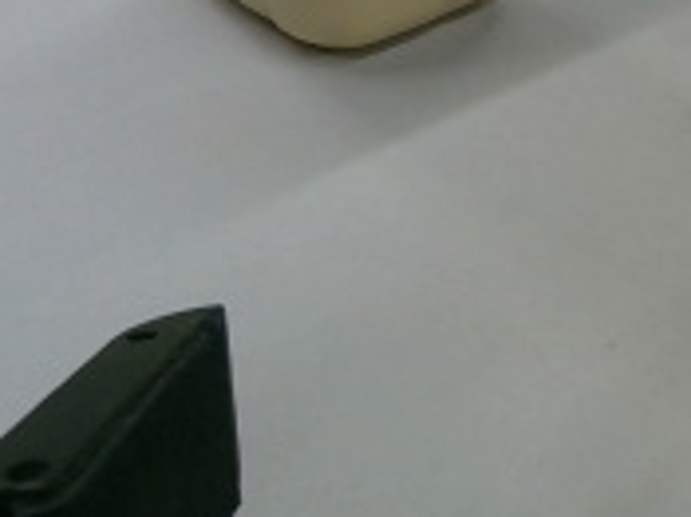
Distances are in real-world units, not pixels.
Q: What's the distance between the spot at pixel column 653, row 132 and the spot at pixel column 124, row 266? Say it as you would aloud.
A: fourteen centimetres
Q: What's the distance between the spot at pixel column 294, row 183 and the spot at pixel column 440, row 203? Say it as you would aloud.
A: four centimetres
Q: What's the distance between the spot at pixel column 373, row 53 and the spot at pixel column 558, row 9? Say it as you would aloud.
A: seven centimetres
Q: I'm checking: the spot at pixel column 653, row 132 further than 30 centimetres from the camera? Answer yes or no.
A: no
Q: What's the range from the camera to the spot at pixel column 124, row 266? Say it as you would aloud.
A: nineteen centimetres
